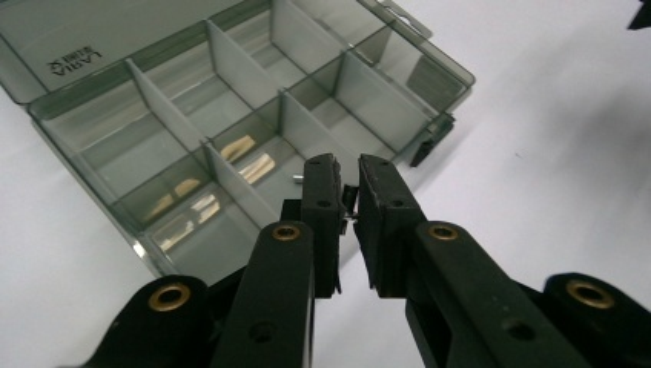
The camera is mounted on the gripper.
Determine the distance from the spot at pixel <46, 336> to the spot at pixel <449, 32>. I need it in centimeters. About 32.6 cm.
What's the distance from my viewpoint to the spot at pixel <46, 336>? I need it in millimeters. I'd estimate 146 mm.
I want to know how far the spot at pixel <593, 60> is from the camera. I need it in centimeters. It's about 29.4 cm away.
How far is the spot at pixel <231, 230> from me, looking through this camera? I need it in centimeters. Approximately 17.8 cm.
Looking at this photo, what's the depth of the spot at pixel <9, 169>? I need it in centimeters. Its depth is about 17.3 cm.
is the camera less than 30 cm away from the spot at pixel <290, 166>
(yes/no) Yes.
